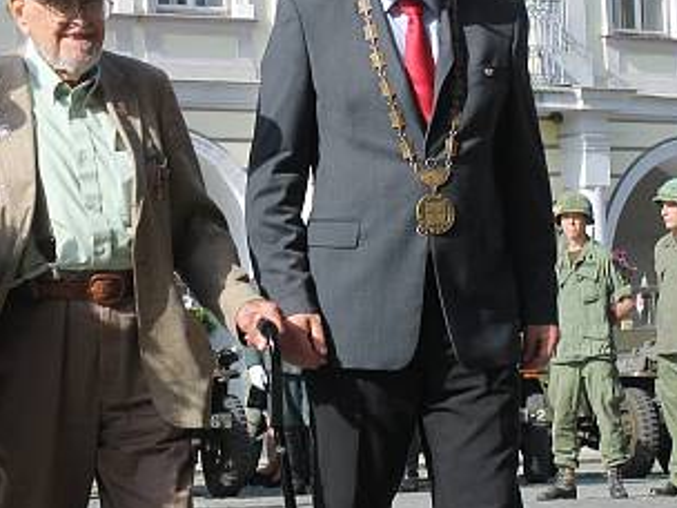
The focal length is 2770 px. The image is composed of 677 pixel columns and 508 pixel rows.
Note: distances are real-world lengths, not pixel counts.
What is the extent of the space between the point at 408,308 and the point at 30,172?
0.93 meters

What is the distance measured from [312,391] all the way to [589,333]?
12039 mm

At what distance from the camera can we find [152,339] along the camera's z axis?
6245mm

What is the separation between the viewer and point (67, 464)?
628 cm

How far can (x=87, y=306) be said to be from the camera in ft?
20.5

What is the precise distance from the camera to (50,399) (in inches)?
245

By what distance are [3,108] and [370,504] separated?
4.18 ft

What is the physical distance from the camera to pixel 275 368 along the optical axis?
21.5 ft

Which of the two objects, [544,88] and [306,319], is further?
[544,88]

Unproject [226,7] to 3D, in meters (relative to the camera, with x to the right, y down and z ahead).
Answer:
(-1.30, -2.84, 31.98)

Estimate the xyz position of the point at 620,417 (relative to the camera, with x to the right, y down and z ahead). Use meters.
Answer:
(1.87, 1.09, 18.48)

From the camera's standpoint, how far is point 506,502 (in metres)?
6.43

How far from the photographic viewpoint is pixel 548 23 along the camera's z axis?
1354 inches

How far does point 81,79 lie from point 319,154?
64 centimetres

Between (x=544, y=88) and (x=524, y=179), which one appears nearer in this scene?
(x=524, y=179)

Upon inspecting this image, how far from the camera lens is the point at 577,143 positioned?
113ft

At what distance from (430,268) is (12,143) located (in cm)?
101

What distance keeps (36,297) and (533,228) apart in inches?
48.9

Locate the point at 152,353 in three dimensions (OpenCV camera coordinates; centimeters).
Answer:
(-42, 22, 624)

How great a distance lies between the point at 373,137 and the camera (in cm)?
654
